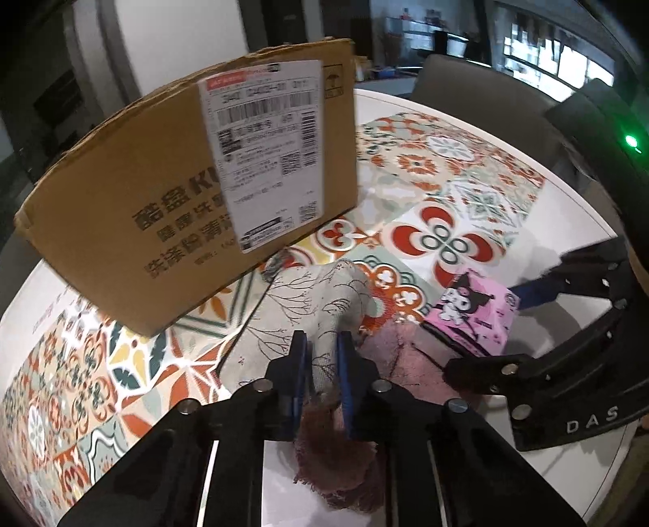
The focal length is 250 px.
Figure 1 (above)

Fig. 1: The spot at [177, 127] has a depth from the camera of 4 in.
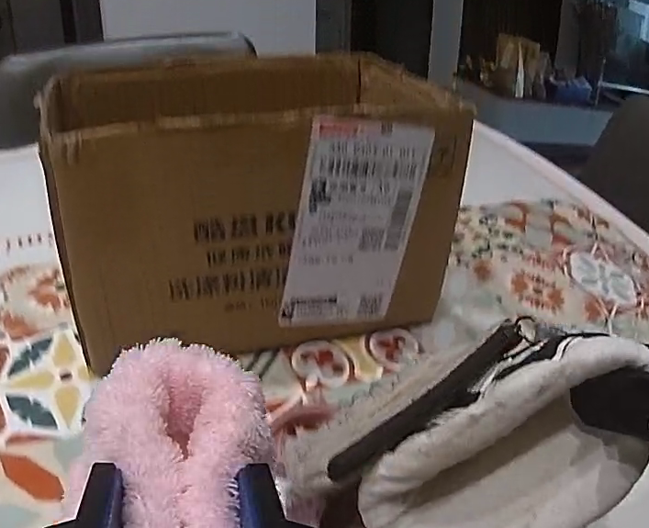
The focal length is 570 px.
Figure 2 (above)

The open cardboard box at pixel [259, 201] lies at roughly 11 in from the camera.
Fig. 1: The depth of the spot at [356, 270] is 6 in.
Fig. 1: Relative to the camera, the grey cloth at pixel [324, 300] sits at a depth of 5 in.
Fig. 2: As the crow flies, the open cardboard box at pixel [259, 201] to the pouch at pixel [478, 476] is 7 in.
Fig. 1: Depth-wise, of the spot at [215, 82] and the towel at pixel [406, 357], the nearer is the spot at [215, 82].
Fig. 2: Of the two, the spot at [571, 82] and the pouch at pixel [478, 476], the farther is the spot at [571, 82].
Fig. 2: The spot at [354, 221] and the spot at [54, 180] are 6 in apart.
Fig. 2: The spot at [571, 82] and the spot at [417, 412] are 112 in apart.
